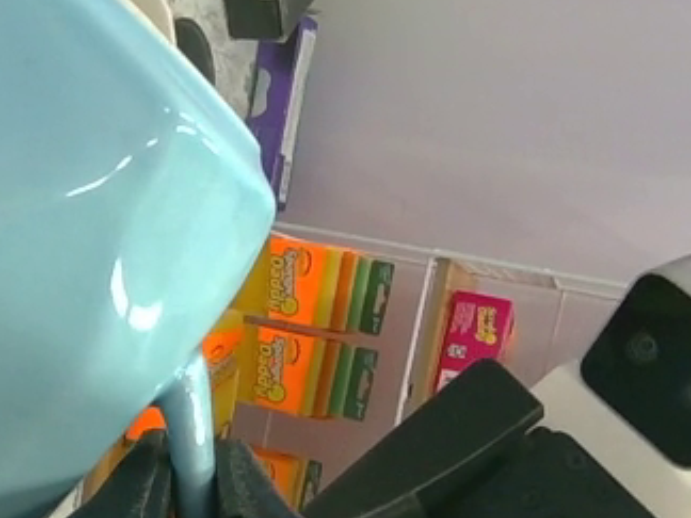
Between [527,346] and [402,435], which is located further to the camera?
[527,346]

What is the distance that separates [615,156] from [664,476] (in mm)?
643

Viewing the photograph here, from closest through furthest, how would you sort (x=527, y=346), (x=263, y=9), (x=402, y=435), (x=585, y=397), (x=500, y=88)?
(x=402, y=435) → (x=585, y=397) → (x=527, y=346) → (x=263, y=9) → (x=500, y=88)

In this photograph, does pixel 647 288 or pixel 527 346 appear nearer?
pixel 647 288

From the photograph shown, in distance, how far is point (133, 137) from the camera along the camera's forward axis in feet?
0.311

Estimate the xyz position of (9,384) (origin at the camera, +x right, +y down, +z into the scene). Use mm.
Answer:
(-38, 14, 90)

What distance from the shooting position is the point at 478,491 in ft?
0.727

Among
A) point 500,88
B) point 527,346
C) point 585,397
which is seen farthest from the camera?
point 500,88

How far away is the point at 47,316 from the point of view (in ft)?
0.296

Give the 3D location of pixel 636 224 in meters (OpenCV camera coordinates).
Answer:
(0.260, -0.028, 0.820)

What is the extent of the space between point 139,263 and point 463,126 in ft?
2.605

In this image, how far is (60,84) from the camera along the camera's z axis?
0.093 m

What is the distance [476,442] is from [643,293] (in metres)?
0.059

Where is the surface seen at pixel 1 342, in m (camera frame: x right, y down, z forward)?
(-0.038, 0.009, 0.088)

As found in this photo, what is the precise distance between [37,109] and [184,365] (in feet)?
0.125

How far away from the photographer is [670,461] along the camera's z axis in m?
0.230

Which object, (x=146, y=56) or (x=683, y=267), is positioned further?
(x=683, y=267)

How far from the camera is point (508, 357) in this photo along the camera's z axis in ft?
2.193

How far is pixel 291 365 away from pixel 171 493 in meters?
0.639

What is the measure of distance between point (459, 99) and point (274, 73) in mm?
185

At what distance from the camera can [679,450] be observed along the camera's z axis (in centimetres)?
22.8

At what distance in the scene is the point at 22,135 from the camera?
90 mm

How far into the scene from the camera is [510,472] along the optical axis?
223mm
